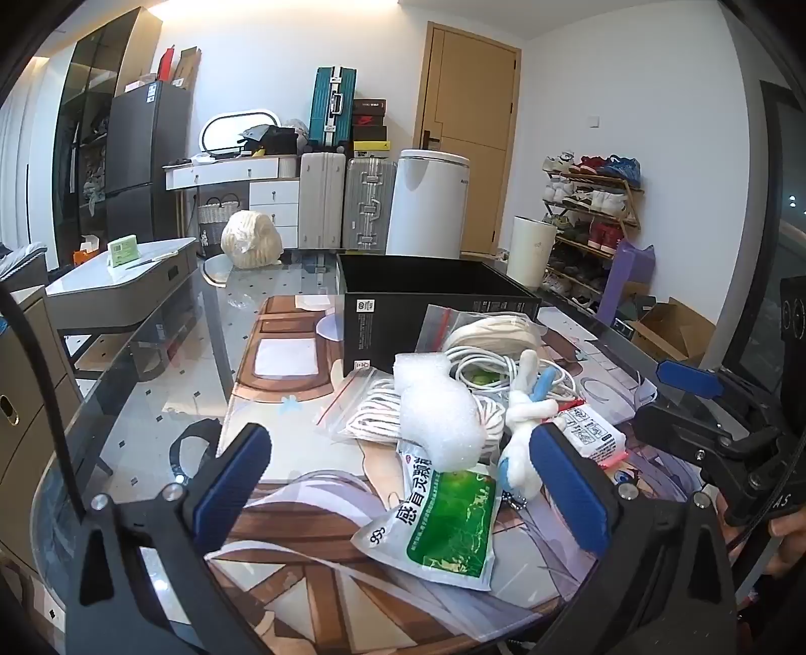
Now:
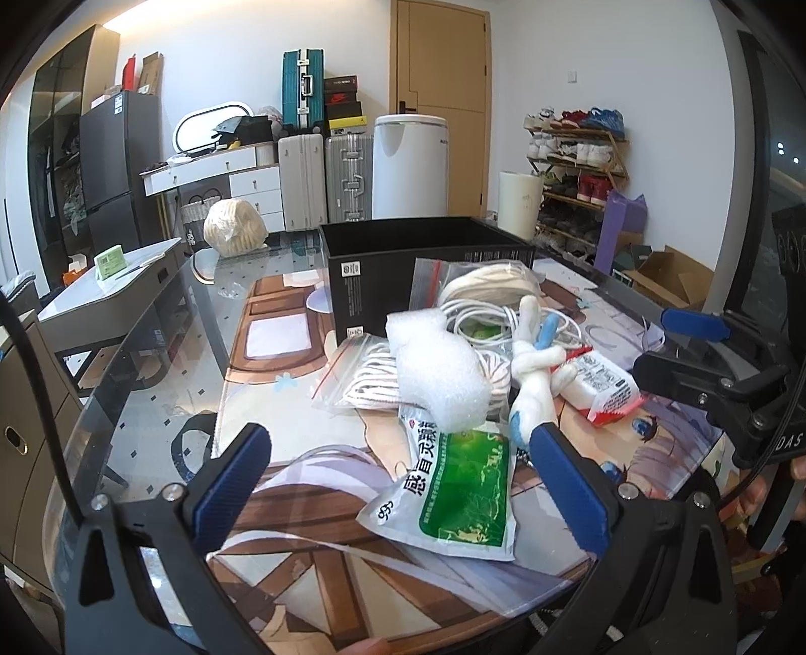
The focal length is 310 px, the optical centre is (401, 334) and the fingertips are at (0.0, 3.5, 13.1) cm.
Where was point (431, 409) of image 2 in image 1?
[428, 448]
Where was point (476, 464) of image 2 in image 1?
[464, 502]
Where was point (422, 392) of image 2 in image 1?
[422, 432]
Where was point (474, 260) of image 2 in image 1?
[482, 309]
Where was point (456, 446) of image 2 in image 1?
[447, 483]
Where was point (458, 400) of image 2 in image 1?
[454, 443]
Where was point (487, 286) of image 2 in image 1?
[492, 336]
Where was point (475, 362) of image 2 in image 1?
[473, 409]
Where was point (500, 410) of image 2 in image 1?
[491, 454]
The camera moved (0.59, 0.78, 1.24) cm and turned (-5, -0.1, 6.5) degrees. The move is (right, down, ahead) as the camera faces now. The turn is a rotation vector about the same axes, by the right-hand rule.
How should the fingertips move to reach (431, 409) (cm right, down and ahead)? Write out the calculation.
Same point in image 1: (428, 448)
Lens distortion: small
With the camera's turn undone = (428, 448) rotated by (5, 0.1, -6.5) degrees = (439, 415)
Parallax in x = 439 - 431 = 8 px, too small to triangulate
Depth by eye ≈ 13.5 cm
Right of the camera = (x - centre x) · depth / focal length = (431 - 401) · 13.5 / 310 = 1.3 cm
Down from the camera = (y - centre y) · depth / focal length = (409 - 334) · 13.5 / 310 = 3.3 cm
Offset = (right, down, depth) - fingertips = (1.3, 3.3, 13.5) - (0.0, 3.5, 13.1) = (1.3, -0.2, 0.4) cm
Between the fingers? yes
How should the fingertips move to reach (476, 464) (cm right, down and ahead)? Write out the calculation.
Same point in image 1: (464, 502)
Lens distortion: too large to triangulate
Depth by eye ≈ 13.9 cm
Right of the camera ≈ 3.7 cm
Down from the camera ≈ 6.4 cm
Offset = (right, down, depth) - fingertips = (3.7, 6.4, 13.9) - (0.0, 3.5, 13.1) = (3.7, 2.9, 0.8) cm
Between the fingers? no
